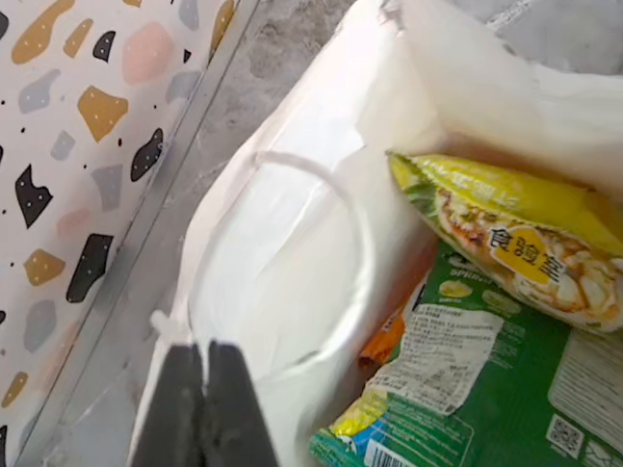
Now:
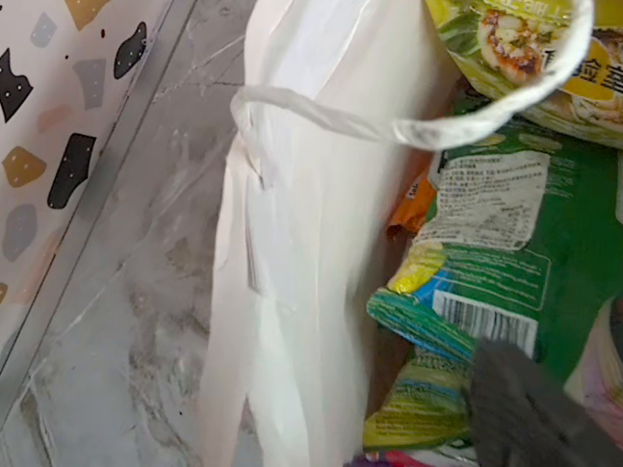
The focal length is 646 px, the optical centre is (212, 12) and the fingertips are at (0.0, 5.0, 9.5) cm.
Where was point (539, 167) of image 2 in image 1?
[491, 330]
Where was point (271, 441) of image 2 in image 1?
out of view
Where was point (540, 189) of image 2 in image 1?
[485, 354]
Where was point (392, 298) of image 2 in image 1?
[329, 441]
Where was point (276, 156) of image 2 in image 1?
[218, 321]
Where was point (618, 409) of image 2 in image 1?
out of view
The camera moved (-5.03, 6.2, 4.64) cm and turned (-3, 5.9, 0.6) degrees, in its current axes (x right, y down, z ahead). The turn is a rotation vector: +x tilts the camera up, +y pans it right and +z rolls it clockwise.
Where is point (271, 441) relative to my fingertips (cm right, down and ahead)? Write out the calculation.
Same point in image 1: out of view, so can't triangulate
Depth by eye ≈ 18.5 cm
Right of the camera ≈ 1.7 cm
Down from the camera ≈ 11.5 cm
From the fingertips = (right, down, depth) - fingertips = (1.7, 11.5, 18.5) - (0.0, 5.0, 9.5) = (1.7, 6.5, 9.0) cm
Would closing now pinch that exact spot? no
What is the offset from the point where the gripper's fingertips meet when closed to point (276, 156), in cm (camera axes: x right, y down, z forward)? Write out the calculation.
Same point in image 1: (218, 321)
Lens distortion: small, but non-square pixels can throw off triangulation
Depth by eye ≈ 19.3 cm
Right of the camera ≈ 1.9 cm
Down from the camera ≈ 4.0 cm
From the fingertips = (right, down, depth) - fingertips = (1.9, 4.0, 19.3) - (0.0, 5.0, 9.5) = (1.9, -1.0, 9.8) cm
Would closing now pinch that exact spot? no
